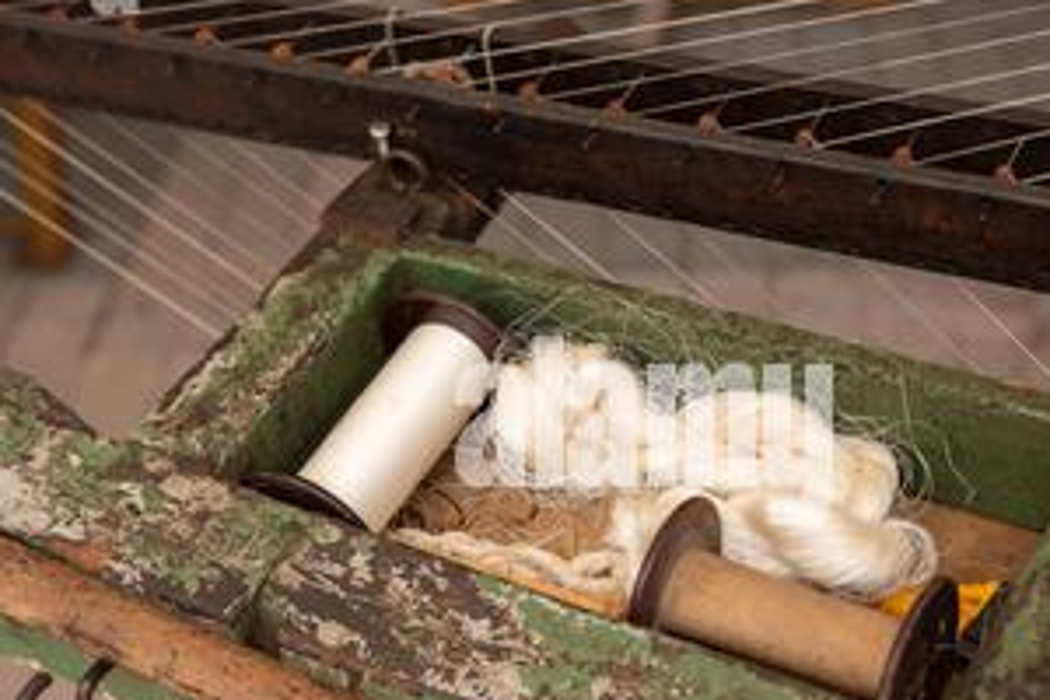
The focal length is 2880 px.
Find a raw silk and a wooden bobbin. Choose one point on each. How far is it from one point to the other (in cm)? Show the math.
Raw silk: at (701, 456), depth ≈ 115.1 cm
Wooden bobbin: at (792, 621), depth ≈ 104.2 cm
Gap across the image ≈ 6.8 cm
Depth gap = 115.1 - 104.2 = 10.9 cm
Total distance = √(gap across the image² + depth gap²) = √(6.8² + 10.9²) = 12.8 cm
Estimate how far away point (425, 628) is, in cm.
104.4
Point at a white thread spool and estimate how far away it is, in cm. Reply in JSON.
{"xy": [397, 414], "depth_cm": 116.2}
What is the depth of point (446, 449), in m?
1.207
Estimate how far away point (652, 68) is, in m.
1.269
